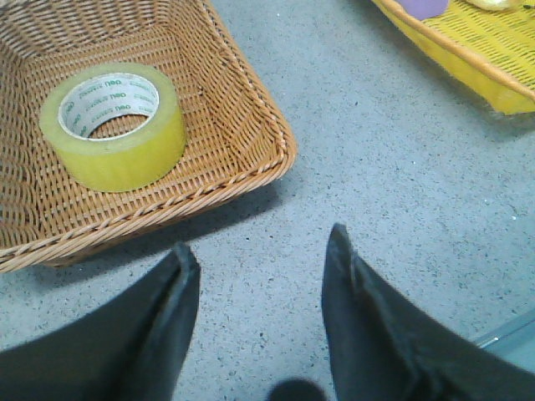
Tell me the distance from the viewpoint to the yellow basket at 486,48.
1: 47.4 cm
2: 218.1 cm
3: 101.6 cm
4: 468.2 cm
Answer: 1
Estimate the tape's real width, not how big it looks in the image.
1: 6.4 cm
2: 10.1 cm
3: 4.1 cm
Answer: 2
